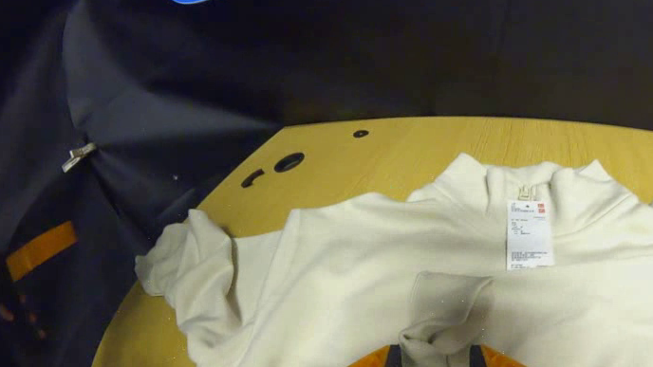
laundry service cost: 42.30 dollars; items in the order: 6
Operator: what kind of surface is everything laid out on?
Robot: a light wooden tabletop
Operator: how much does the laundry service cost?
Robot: 42.30 dollars
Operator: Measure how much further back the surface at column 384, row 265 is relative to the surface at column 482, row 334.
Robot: The surface at column 384, row 265 is 88mm farther back.
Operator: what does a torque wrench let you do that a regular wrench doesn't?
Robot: it lets you tighten a bolt to a specific torque so it's not too loose or too tight.
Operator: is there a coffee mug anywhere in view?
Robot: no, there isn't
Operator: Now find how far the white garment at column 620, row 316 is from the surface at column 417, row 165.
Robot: Roughly 296mm.
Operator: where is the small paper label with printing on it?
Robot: on the clothing, near the collar
